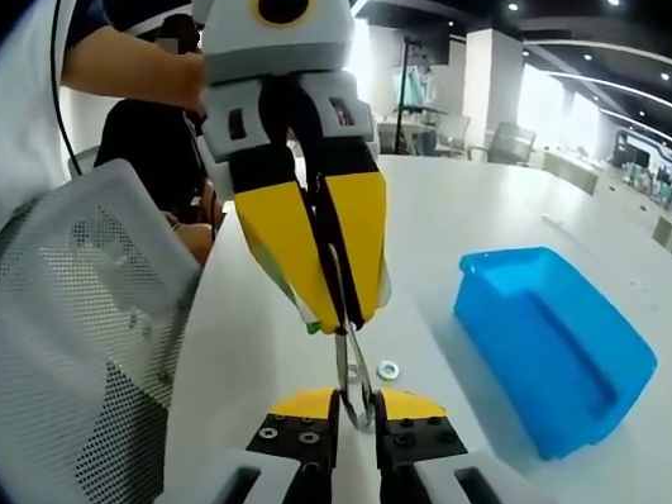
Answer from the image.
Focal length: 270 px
Seen from the camera, the surface at 504,291 lies at a depth of 216 millimetres.
The camera depth at the surface at 286,427 is 74 millimetres.
The straight-line distance between the surface at 457,48 and the surface at 504,291 is 4762 millimetres.
Comparing the surface at 427,453 with the surface at 457,48, the nearer to the camera is the surface at 427,453.
The surface at 366,172 lies at roughly 92 millimetres from the camera.
The estimated distance from the surface at 286,427 to the surface at 563,418 is 144 millimetres.
The surface at 563,418 has a depth from the camera of 84 millimetres.
